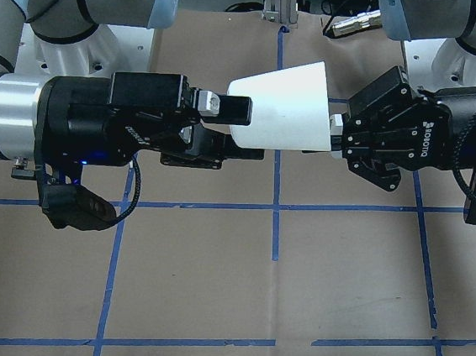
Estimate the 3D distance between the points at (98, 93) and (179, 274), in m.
0.45
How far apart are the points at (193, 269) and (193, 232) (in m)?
0.07
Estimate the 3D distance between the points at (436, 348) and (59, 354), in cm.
54.1
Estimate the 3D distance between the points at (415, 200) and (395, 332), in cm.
24.5
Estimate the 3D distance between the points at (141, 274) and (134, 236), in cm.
7.2
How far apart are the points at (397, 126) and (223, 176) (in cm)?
52.6
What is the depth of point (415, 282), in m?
0.91
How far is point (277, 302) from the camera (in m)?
0.88
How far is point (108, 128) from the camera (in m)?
0.49
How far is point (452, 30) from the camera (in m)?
0.97
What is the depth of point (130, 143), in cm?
52.1
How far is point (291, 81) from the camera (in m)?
0.49
